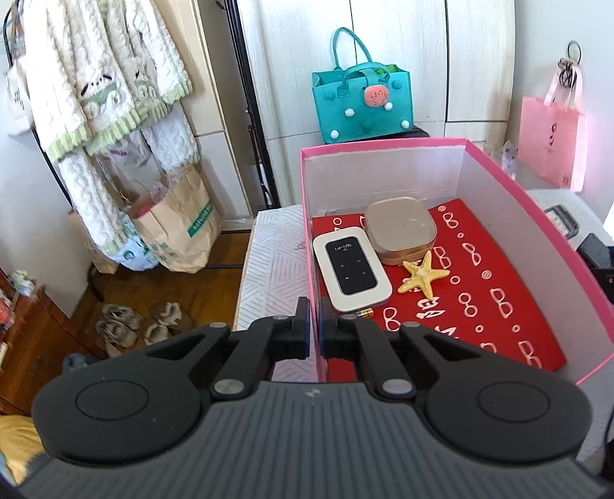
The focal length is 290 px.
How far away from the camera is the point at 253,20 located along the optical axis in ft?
2.315

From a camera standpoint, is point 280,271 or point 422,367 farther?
point 280,271

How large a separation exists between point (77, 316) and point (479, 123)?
203.0 centimetres

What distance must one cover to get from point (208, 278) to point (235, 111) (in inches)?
28.53

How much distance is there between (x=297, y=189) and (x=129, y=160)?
2.502ft

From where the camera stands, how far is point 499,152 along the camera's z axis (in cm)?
105.3

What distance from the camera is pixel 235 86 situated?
106.7 cm

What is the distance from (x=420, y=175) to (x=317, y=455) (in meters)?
0.329

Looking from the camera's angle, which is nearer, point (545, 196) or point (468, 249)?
point (468, 249)

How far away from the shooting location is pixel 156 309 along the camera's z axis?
105.5 cm

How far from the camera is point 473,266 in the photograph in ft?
0.844

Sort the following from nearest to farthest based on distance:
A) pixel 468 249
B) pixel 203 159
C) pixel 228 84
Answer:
pixel 468 249
pixel 228 84
pixel 203 159

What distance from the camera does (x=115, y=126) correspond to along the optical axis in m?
0.595

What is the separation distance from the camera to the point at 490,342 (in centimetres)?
19.4

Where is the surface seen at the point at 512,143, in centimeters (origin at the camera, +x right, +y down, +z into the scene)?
(88.1, -40.9, 98.4)

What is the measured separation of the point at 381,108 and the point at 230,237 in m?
0.902

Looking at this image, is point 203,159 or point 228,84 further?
point 203,159

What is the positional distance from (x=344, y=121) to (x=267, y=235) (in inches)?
22.25

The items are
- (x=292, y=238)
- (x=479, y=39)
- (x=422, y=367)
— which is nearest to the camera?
(x=422, y=367)

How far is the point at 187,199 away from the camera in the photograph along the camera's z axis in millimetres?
972

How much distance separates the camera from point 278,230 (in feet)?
1.185

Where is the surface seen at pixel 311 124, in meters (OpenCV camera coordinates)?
(0.002, -0.402, 0.969)

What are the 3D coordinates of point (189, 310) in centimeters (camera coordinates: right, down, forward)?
(-49.5, 29.9, 106.9)
